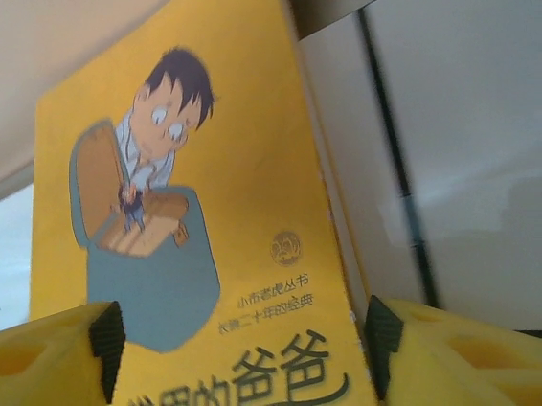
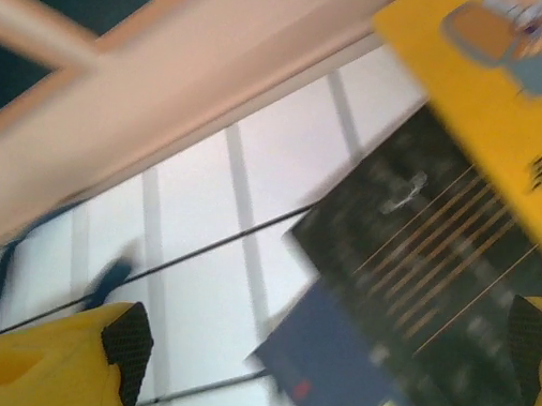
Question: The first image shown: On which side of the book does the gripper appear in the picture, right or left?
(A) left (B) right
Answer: (B) right

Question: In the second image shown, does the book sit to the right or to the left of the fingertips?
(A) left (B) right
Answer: (B) right

